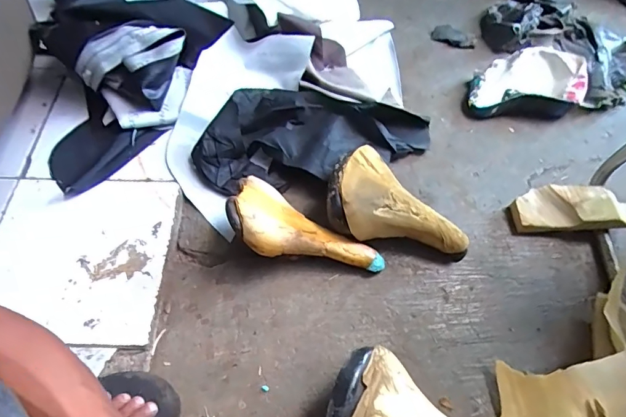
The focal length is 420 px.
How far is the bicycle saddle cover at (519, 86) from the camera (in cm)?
84.6
